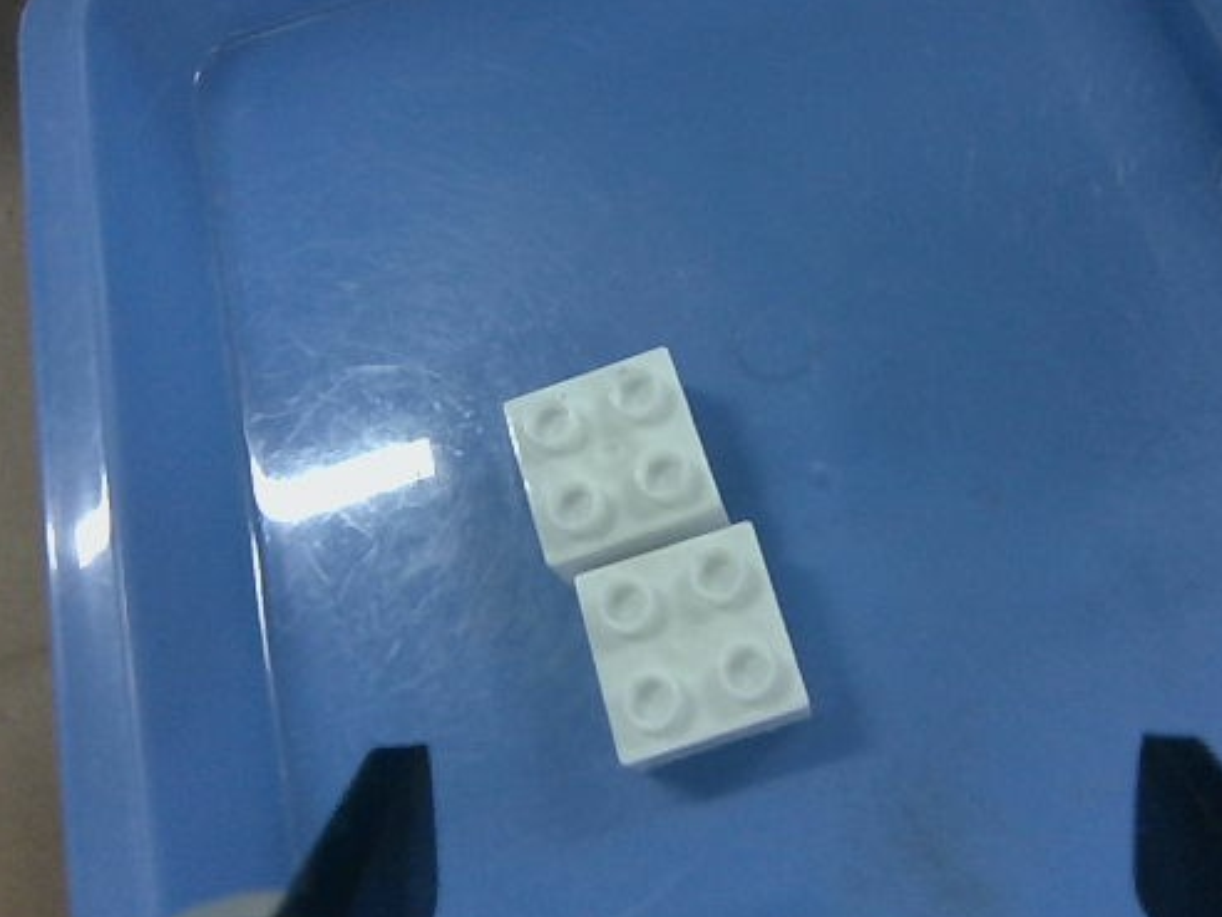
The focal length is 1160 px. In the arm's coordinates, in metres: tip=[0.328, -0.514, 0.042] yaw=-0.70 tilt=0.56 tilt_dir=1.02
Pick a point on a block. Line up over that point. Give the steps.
Block: at (691, 647)
Spot straight below the gripper: (787, 790)
Offset right in the picture ≈ -0.014 m
Offset up in the picture ≈ 0.021 m
Picture right, in the arm's axes = (cos(yaw), sin(yaw)) = (cos(-0.70), sin(-0.70)) = (0.765, -0.644)
Picture up, in the arm's axes = (-sin(yaw), cos(yaw)) = (0.644, 0.765)
Move = offset right × picture right + offset up × picture up = -0.014 × (0.765, -0.644) + 0.021 × (0.644, 0.765) = (0.003, 0.025) m
Target = tip + move = (0.328, -0.514) + (0.003, 0.025) = (0.331, -0.489) m
Distance to move = √(0.003² + 0.025²) = 0.025 m
Lined up before the move (within 0.02 m)? 0.025 ≥ 0.02, so no
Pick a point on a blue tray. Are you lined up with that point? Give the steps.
Blue tray: at (1012, 108)
Spot straight below the gripper: (787, 790)
Offset right in the picture ≈ 0.054 m
Offset up in the picture ≈ 0.132 m
Picture right, in the arm's axes = (cos(yaw), sin(yaw)) = (cos(-0.70), sin(-0.70)) = (0.765, -0.644)
Picture up, in the arm's axes = (-sin(yaw), cos(yaw)) = (0.644, 0.765)
Move = offset right × picture right + offset up × picture up = 0.054 × (0.765, -0.644) + 0.132 × (0.644, 0.765) = (0.126, 0.066) m
Target = tip + move = (0.328, -0.514) + (0.126, 0.066) = (0.454, -0.448) m
Distance to move = √(0.126² + 0.066²) = 0.142 m
Lined up (within 0.02 m)? 0.142 ≥ 0.02, so no
